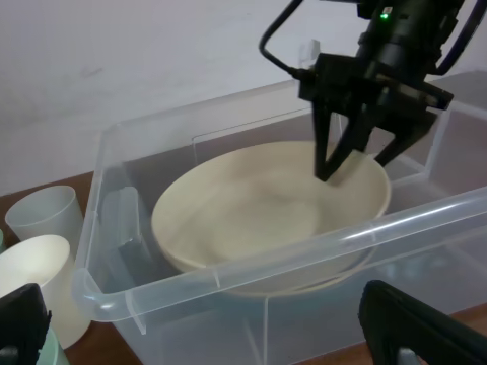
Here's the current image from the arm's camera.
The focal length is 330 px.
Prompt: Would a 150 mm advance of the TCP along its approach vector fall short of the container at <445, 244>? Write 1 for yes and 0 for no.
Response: 0

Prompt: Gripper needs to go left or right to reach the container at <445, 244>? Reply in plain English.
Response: Right!

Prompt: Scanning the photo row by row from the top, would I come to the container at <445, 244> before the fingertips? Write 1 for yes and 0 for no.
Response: 1.

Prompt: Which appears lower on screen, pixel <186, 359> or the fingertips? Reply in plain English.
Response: In the shot, pixel <186, 359> appears lower than the fingertips.

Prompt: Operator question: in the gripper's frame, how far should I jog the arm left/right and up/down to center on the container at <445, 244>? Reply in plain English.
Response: You'd move 148 mm right and 51 mm down.

